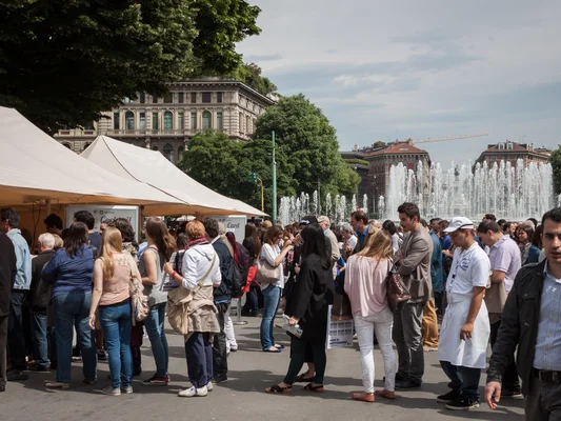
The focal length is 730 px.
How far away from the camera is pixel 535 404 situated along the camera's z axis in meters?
4.06

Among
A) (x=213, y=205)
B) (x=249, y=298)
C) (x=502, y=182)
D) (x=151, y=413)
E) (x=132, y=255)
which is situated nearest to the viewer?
(x=151, y=413)

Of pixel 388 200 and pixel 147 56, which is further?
pixel 388 200

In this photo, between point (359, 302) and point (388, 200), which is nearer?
point (359, 302)

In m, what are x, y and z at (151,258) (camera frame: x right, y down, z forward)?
(-1.48, 0.55, 8.37)

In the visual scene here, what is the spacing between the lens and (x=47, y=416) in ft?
23.0

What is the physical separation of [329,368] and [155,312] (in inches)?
98.3

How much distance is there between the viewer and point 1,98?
1650 centimetres

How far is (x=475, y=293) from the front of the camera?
7.00 metres

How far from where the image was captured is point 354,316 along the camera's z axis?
25.1 feet

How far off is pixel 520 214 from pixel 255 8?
1659 inches

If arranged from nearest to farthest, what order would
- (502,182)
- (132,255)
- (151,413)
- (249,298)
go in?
(151,413)
(132,255)
(249,298)
(502,182)

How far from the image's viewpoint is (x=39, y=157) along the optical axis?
1259 centimetres

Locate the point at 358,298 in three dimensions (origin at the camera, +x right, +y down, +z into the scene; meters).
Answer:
(0.80, 0.91, 7.54)

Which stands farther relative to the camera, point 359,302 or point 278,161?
point 278,161

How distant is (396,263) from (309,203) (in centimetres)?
6170

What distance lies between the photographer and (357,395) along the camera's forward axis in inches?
302

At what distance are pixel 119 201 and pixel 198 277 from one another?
556 cm

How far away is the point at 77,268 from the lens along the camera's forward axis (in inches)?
322

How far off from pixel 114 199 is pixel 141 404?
573cm

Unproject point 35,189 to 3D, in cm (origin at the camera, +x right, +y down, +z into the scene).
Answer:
(-355, -30, 1060)

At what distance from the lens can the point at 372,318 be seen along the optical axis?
24.8ft

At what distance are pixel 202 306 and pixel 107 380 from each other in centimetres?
185
